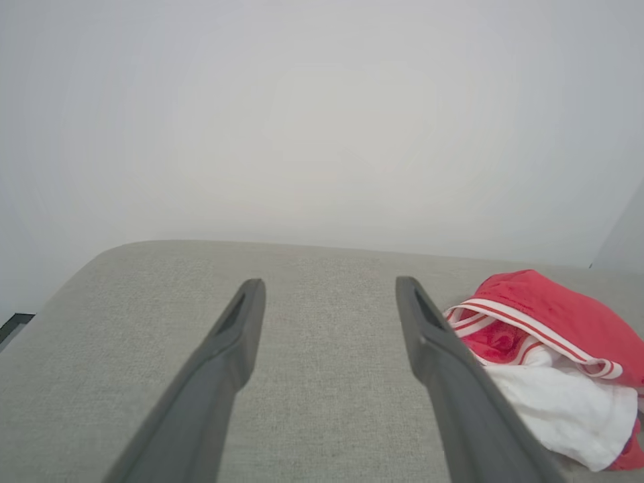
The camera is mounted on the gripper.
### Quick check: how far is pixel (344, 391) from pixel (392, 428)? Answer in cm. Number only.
4.8

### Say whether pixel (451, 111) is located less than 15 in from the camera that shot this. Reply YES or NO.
NO.

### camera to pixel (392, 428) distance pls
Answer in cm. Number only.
26.3

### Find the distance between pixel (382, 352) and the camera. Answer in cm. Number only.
32.3

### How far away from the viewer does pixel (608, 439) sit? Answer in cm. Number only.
22.8

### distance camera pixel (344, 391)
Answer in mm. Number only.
286

